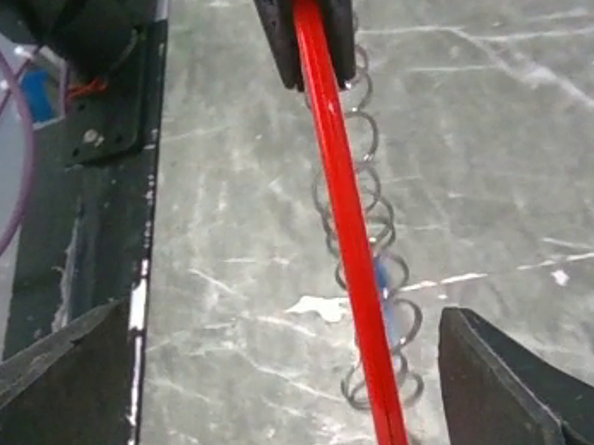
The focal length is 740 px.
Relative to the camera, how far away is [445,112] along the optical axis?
1.435 feet

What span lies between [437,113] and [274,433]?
0.678 ft

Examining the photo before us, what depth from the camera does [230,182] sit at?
492 millimetres

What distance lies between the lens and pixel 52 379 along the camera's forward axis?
108 millimetres

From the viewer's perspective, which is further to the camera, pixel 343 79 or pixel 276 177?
pixel 276 177

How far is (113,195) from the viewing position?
535 millimetres

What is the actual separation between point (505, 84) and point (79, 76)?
0.33m

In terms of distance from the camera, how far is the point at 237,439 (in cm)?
41.7

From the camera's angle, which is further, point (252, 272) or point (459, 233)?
point (252, 272)

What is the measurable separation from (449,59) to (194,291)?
0.21 metres

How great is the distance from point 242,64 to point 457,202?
0.20 m

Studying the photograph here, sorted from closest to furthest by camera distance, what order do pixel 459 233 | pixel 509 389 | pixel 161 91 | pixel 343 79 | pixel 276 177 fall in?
1. pixel 509 389
2. pixel 343 79
3. pixel 459 233
4. pixel 276 177
5. pixel 161 91

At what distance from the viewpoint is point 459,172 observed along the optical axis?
0.42 m

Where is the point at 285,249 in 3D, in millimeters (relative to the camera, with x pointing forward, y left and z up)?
(451, 7, -16)

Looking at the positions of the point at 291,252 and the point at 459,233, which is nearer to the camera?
the point at 459,233

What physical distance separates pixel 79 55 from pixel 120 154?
81 mm

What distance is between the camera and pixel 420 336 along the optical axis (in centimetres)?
39.2

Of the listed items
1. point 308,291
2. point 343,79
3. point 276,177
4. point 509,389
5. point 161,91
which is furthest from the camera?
point 161,91

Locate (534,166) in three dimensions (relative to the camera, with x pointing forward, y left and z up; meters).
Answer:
(0.398, -0.128, 0.030)

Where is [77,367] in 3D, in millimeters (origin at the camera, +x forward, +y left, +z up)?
(119, 35, -23)

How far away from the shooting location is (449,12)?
0.46 m

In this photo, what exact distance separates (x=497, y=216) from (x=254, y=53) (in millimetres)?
222

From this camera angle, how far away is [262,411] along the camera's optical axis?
41.6cm
